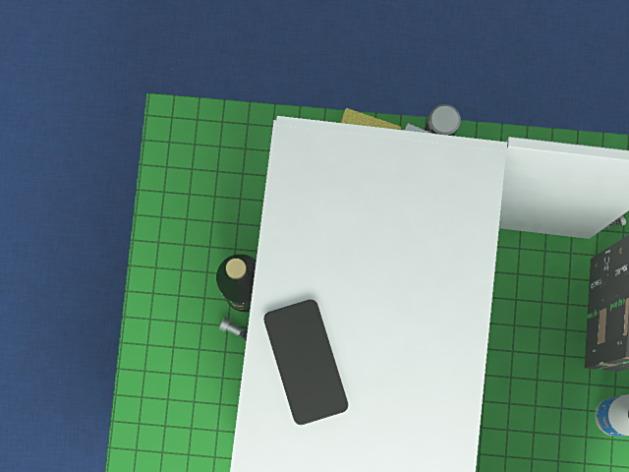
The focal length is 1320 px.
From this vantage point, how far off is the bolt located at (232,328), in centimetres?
It's 227cm away.

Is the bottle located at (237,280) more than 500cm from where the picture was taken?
No

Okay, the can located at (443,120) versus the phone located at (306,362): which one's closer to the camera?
The phone is nearer.

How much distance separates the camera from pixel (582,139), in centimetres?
Roughly 234cm from the viewpoint.

